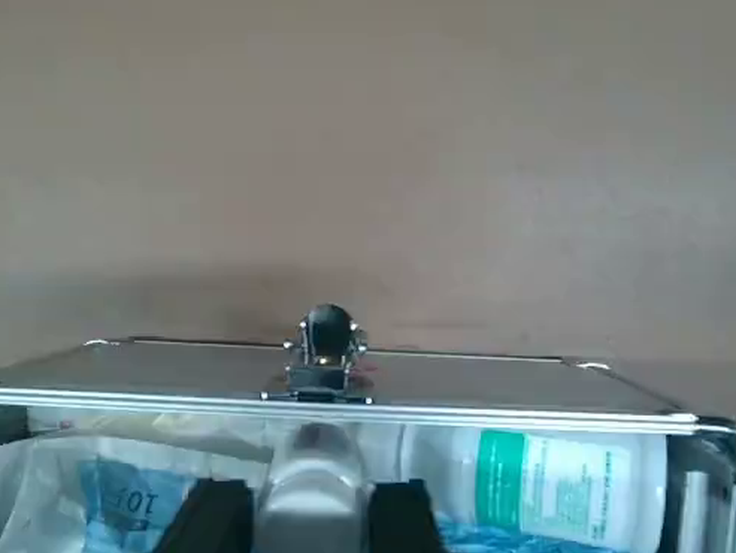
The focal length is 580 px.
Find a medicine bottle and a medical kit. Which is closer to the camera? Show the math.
Medicine bottle: pixel (309, 519), depth ≈ 12.6 cm
Medical kit: pixel (330, 407), depth ≈ 17.0 cm
Compare the depths: 12.6 < 17.0
Answer: medicine bottle
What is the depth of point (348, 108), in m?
0.28
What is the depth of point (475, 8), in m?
0.27
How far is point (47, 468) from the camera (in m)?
0.20
